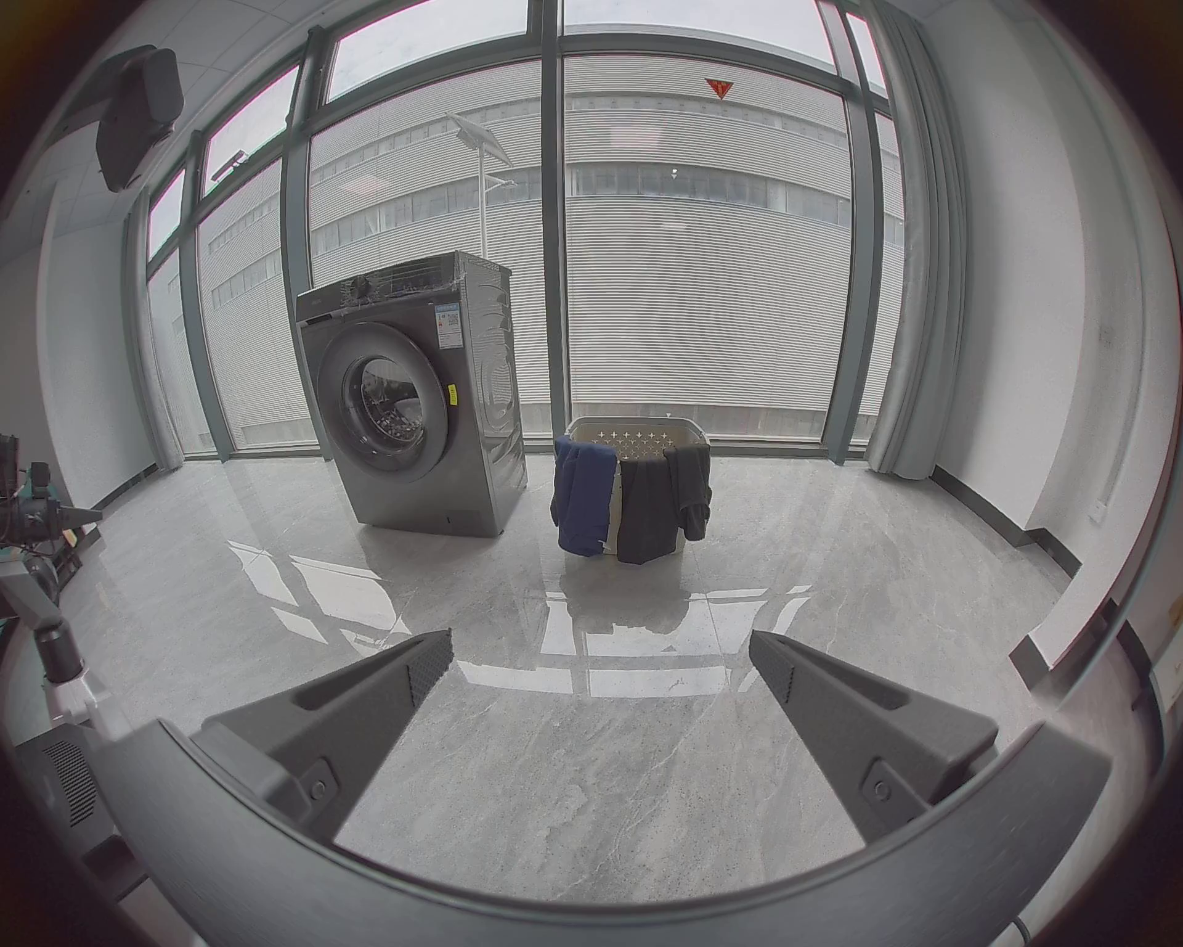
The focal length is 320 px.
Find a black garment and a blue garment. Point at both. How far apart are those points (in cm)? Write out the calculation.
Black garment: pixel (687, 462), depth ≈ 74.4 cm
Blue garment: pixel (585, 468), depth ≈ 76.0 cm
Difference in the image plane ≈ 24.3 cm
Depth difference = 76.0 − 74.4 = 1.6 cm
Total distance = √(difference in the image plane² + depth difference²) = √(24.3² + 1.6²) = 24.4 cm
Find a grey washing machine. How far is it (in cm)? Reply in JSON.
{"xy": [408, 346], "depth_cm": 70.8}
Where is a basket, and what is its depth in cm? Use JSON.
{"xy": [638, 439], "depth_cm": 100.9}
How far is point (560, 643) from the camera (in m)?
0.67
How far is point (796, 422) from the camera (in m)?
1.56
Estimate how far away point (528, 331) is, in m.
1.41
